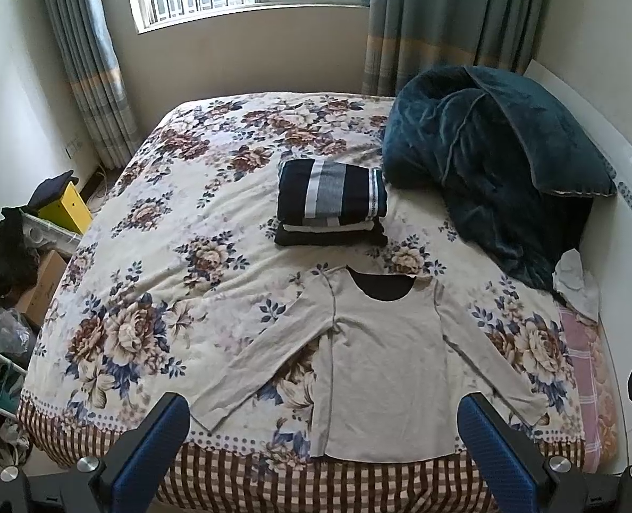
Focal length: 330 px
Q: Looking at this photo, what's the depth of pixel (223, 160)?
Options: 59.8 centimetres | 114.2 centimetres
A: 114.2 centimetres
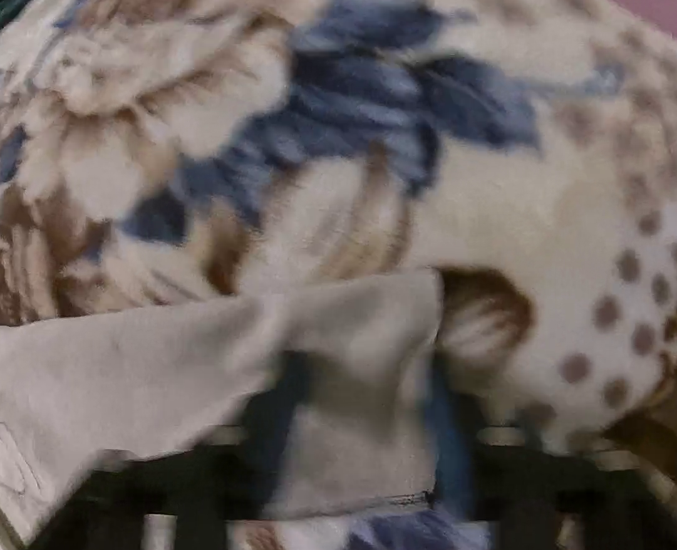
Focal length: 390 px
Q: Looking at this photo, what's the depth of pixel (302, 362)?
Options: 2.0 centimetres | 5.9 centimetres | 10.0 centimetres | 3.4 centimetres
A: 10.0 centimetres
